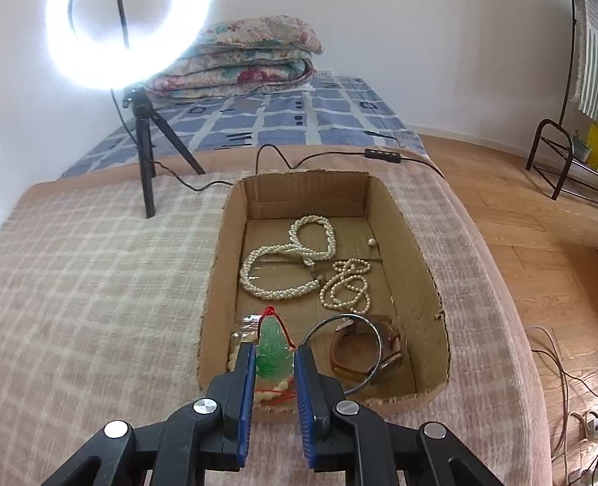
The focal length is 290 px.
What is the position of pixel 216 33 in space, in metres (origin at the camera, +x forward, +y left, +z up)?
(0.841, 0.275, 0.787)

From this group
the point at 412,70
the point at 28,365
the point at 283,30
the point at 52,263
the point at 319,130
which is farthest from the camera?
the point at 412,70

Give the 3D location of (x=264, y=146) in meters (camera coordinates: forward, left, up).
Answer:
(0.558, 0.066, 0.195)

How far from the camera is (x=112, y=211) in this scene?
16.46 inches

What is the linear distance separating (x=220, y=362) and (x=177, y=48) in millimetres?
370

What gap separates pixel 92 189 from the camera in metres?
0.488

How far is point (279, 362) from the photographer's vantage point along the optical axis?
11.9 centimetres

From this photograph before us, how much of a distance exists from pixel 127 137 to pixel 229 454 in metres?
1.003

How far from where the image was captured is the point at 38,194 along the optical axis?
505mm

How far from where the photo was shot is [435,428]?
0.061 metres

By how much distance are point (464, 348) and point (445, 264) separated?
0.108 meters

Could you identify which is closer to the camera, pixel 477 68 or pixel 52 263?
pixel 52 263

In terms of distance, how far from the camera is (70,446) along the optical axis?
0.149 m

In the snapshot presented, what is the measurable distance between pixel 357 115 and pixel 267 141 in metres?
0.344

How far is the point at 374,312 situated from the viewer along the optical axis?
0.263 meters

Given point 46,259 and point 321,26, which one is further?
point 321,26

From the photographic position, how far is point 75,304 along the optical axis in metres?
0.271

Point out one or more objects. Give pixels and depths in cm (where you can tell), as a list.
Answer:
- black tripod (145, 149): 38.3 cm
- metal bangle (345, 348)
- thinner pearl strand (345, 288)
- shallow cardboard box (220, 277): 23.8 cm
- green pendant (275, 352): 12.1 cm
- thick pearl necklace (291, 271)
